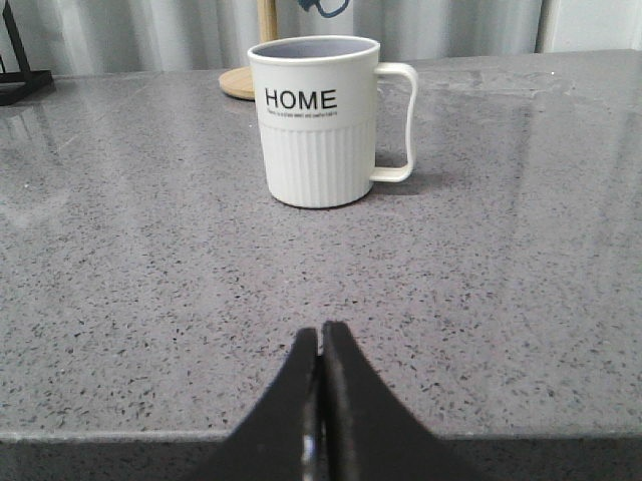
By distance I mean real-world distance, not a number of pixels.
Distance, the spot at pixel column 202, row 143 to the spot at pixel column 424, row 111? ~9.0 inches
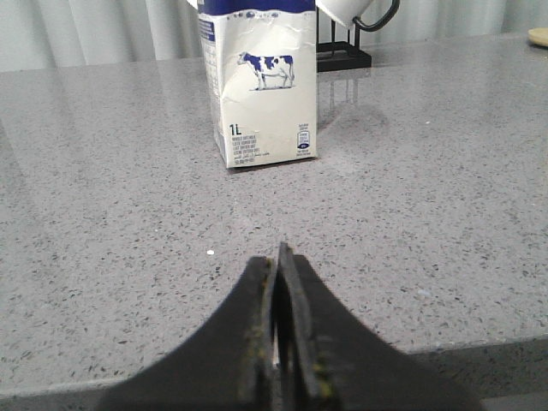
Distance, the milk at column 261, row 86 to the spot at pixel column 456, row 102? ~9.6 inches
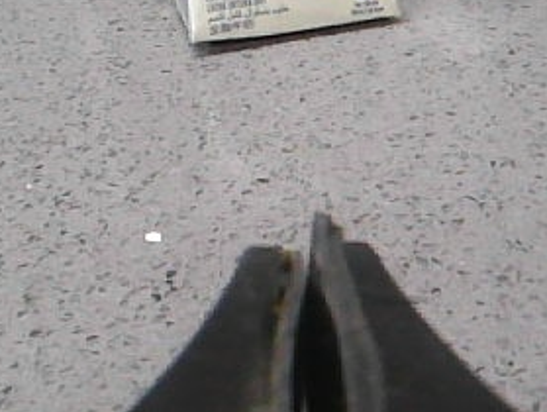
Distance, the spot at pixel column 191, row 240 to the spot at pixel column 259, row 69? ~3.5 inches
